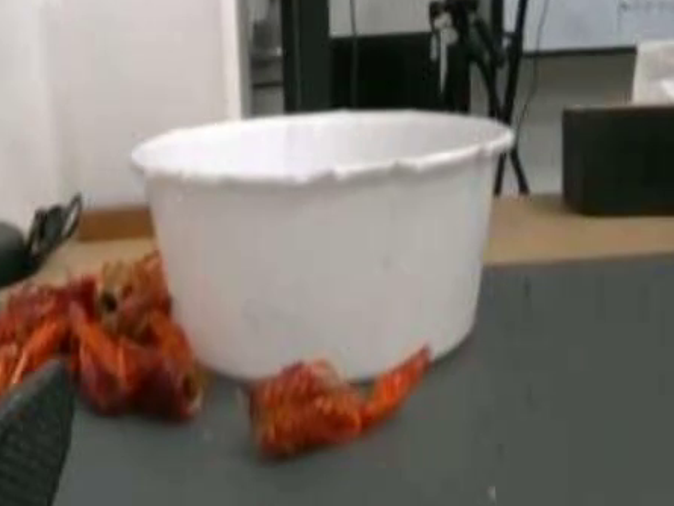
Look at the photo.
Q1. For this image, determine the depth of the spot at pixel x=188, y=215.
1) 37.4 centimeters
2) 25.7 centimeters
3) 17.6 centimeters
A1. 1) 37.4 centimeters

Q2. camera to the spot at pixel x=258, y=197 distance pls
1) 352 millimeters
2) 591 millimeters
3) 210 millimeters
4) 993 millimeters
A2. 1) 352 millimeters

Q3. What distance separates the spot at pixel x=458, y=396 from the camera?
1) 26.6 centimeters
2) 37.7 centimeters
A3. 2) 37.7 centimeters

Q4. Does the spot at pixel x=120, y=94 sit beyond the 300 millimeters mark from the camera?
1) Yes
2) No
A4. 1) Yes

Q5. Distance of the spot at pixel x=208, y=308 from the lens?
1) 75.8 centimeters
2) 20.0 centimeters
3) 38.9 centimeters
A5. 3) 38.9 centimeters

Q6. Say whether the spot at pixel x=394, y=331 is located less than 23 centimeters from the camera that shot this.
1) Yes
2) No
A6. 2) No

